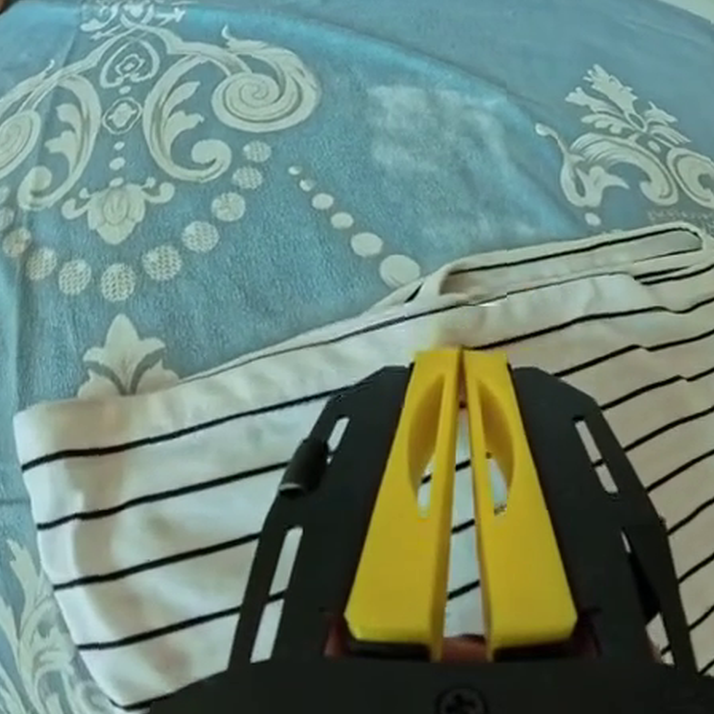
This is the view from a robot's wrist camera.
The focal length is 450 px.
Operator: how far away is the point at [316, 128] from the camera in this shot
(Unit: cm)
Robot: 39.4 cm
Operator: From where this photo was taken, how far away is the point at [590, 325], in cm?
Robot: 31.9 cm
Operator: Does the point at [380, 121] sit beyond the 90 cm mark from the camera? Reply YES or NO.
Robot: NO
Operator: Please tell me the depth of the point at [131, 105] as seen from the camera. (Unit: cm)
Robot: 38.5 cm
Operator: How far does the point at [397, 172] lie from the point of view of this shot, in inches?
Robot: 15.1 in
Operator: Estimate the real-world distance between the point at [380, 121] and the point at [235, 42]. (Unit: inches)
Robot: 8.3 in
